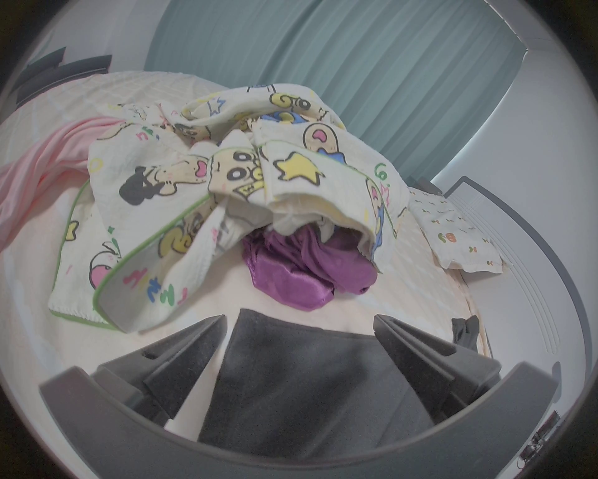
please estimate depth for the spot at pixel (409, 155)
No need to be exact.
109 cm.

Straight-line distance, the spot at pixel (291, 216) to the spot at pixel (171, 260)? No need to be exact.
7 cm.

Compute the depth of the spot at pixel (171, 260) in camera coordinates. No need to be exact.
7 cm.

